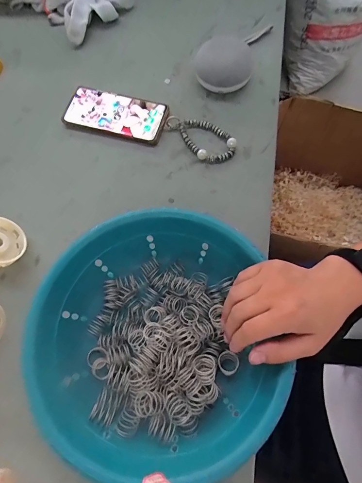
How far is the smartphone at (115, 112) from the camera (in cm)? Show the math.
Edges: (68, 103), (164, 125)
Actual size parallel to the image plane ≈ 16.6 cm
Size in pixels = √((164 - 68)² + (125 - 103)²) = 98 px
Focal length ≈ 290 px
Depth = focal length · actual size / size in pixels = 290 · 16.6 / 98 = 49.1 cm
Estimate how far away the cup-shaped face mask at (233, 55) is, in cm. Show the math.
Edges: (199, 83), (272, 25)
Actual size parallel to the image plane ≈ 15.7 cm
Size in pixels = √((272 - 199)² + (83 - 25)²) = 93 px
Depth = focal length · actual size / size in pixels = 290 · 15.7 / 93 = 49.0 cm
